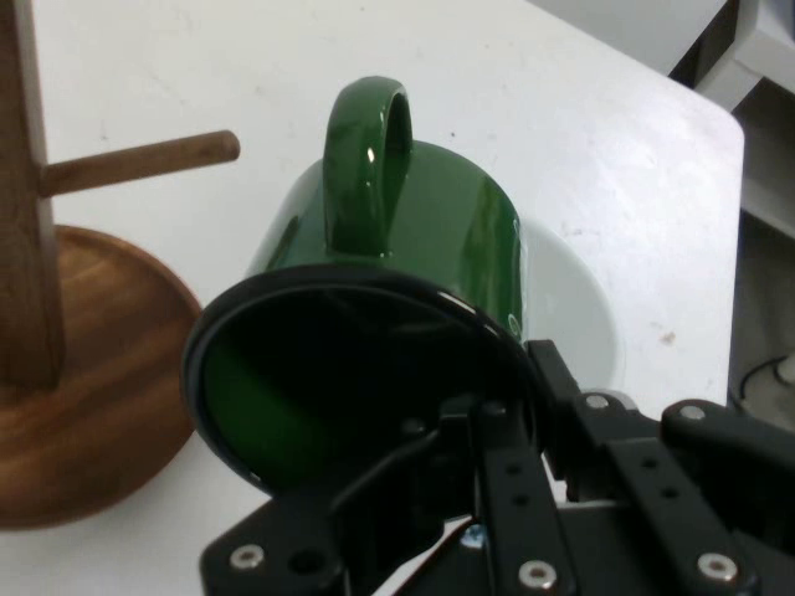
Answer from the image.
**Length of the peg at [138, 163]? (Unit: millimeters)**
~62 millimeters

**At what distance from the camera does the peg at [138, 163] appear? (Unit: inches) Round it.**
~9 inches

